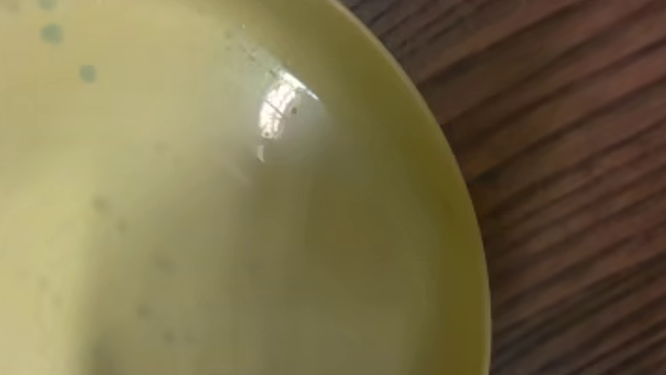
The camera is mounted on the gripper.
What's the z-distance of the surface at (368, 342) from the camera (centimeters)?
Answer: 15 cm
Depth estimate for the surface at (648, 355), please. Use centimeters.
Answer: 16 cm
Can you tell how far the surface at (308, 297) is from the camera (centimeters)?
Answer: 15 cm
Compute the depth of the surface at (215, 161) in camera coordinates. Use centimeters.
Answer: 15 cm
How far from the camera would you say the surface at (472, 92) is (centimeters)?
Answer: 16 cm
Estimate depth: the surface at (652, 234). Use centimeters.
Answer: 16 cm
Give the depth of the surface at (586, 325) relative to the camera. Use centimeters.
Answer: 16 cm
